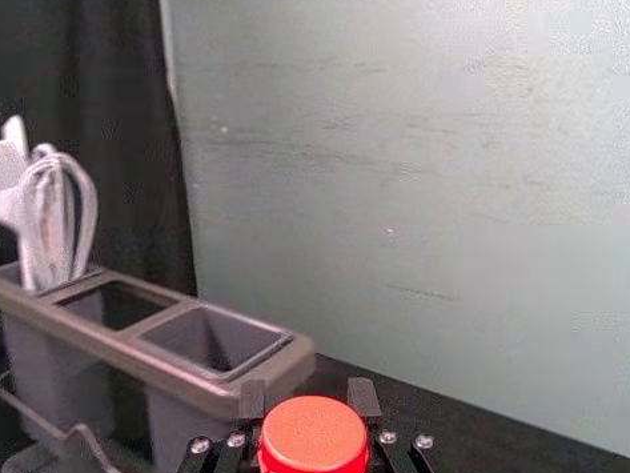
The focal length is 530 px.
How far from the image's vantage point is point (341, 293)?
0.882m

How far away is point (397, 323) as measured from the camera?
839mm

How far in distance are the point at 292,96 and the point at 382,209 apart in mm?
229

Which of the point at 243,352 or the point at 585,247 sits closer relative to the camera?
the point at 243,352

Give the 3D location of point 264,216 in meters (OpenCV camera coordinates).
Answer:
(-0.090, -0.036, 0.925)

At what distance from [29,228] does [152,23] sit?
68.7 centimetres

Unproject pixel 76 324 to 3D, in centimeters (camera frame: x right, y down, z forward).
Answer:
(-12.5, 4.6, 26.8)

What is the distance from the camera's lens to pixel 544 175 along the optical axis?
26.21 inches

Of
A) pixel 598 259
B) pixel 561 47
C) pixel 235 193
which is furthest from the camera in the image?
pixel 235 193

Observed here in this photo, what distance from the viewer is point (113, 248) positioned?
997mm

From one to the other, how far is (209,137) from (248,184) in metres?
0.117

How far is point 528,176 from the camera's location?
0.675m

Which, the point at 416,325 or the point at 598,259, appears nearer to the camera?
the point at 598,259

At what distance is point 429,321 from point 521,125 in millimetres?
314

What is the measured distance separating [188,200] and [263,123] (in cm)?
24.7

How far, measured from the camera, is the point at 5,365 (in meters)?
0.516

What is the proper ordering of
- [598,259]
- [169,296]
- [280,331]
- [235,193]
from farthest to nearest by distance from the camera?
[235,193] → [598,259] → [169,296] → [280,331]

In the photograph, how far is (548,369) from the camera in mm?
737

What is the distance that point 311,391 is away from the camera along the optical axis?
0.496m

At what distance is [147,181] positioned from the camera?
958 mm

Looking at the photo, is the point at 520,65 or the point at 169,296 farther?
the point at 520,65

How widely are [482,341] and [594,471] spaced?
0.374 metres

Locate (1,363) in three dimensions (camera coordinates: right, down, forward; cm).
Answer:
(-32.1, 13.0, 51.8)
